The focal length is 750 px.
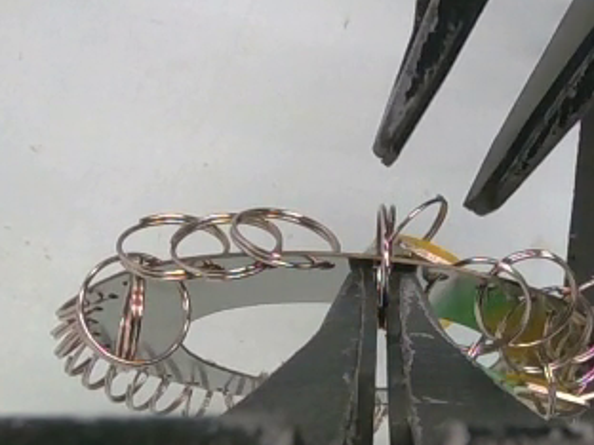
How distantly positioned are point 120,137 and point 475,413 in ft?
1.366

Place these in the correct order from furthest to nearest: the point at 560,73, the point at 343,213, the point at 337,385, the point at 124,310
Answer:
the point at 343,213 > the point at 124,310 > the point at 560,73 > the point at 337,385

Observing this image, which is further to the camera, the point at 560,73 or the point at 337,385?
the point at 560,73

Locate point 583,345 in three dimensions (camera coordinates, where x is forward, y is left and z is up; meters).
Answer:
(0.171, -0.068, -0.029)

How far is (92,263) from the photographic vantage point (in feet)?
1.412

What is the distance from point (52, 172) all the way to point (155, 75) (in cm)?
9.0

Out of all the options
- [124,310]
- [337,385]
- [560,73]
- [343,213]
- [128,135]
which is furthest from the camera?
[128,135]

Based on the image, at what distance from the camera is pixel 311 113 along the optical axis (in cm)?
46.9

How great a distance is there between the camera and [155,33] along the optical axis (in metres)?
0.511

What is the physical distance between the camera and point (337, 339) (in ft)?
0.353

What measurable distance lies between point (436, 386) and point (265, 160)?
1.218 ft

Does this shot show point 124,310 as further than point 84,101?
No

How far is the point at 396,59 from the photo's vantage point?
48.4 cm

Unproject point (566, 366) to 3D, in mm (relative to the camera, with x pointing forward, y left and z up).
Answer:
(175, -66, -35)

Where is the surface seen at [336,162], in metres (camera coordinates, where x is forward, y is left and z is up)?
(0.450, -0.024, 0.036)

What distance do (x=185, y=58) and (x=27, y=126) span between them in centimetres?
10.6

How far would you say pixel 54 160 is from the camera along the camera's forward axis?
0.466 meters

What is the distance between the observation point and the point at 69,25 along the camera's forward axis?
51.9cm

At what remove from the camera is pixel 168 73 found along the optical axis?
19.43 inches

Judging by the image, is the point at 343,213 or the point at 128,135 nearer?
the point at 343,213

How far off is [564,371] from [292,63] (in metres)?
0.349

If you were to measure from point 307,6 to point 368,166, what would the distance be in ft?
0.455

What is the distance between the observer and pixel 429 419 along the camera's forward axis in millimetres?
78
